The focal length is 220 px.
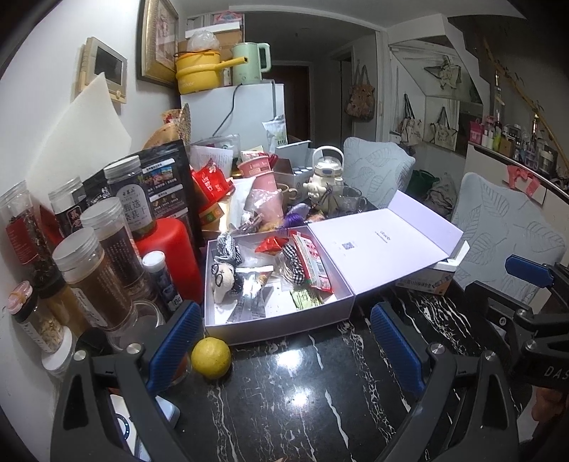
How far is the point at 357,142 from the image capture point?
0.873 meters

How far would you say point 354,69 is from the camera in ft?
6.074

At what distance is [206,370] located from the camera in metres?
0.230

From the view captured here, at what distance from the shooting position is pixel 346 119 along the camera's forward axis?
2678 millimetres

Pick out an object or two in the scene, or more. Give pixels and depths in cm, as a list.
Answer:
- open lilac box (285, 322): 29.8 cm
- kettle-shaped pot (325, 177): 59.4 cm
- yellow lemon (211, 357): 23.8 cm
- small white plush doll (224, 281): 35.2 cm
- red canister (171, 255): 29.3 cm

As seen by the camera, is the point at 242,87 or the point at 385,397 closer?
the point at 385,397

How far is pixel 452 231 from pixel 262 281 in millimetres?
379

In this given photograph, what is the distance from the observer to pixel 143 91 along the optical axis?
0.542m

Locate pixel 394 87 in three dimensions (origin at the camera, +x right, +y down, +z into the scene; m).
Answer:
(1.057, -1.456, 1.499)

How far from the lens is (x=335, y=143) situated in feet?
10.371

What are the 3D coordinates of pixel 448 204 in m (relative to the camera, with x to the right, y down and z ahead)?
(1.550, -0.334, 1.598)

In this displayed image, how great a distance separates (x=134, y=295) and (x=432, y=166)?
2.626 meters

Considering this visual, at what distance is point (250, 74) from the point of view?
2.728ft

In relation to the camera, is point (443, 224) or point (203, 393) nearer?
point (203, 393)

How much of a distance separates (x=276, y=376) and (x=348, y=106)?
8.442 feet

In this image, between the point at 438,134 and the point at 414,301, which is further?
the point at 438,134

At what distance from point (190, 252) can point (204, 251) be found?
13.2 cm

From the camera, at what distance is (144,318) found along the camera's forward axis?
0.699 ft
